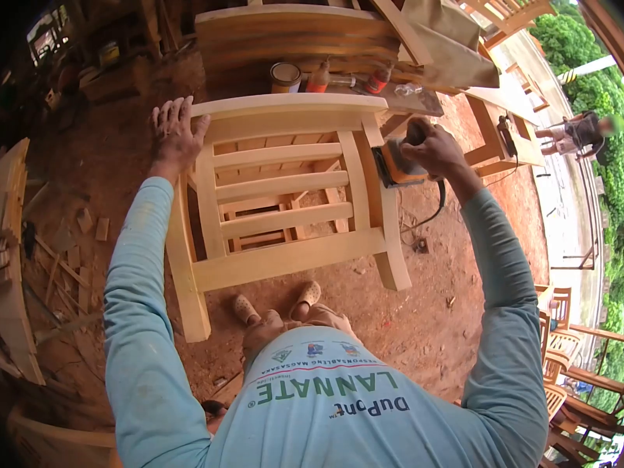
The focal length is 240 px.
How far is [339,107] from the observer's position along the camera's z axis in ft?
1.606

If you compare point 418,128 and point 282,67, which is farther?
point 282,67

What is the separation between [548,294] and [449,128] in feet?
7.230

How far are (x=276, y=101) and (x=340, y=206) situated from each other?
26.1cm

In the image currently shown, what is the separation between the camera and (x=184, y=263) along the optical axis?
1.308ft

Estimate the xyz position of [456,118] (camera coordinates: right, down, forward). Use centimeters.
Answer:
(143.5, -120.5, 191.4)

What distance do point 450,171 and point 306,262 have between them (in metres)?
0.313

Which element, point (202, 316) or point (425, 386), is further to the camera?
point (425, 386)

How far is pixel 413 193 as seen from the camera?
167.7 centimetres

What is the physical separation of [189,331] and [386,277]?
430 mm

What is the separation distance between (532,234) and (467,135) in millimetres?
1555

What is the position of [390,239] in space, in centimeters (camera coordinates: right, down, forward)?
(17.5, 1.2, 51.7)

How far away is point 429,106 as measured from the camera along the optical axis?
0.895 m

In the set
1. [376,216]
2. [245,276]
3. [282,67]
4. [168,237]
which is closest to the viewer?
[168,237]

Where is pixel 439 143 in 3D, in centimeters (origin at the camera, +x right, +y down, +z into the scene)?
(21.4, -15.7, 34.7)

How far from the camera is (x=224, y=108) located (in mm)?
405

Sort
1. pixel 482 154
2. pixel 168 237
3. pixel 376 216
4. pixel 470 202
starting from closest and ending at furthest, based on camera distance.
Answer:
pixel 470 202
pixel 168 237
pixel 376 216
pixel 482 154

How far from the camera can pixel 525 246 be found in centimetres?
193.9

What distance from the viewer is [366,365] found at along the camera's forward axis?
29.8 cm

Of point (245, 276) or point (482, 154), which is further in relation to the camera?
point (482, 154)

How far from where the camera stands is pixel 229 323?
1.320 meters

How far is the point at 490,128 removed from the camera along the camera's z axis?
1.064 metres

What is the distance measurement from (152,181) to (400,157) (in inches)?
17.70
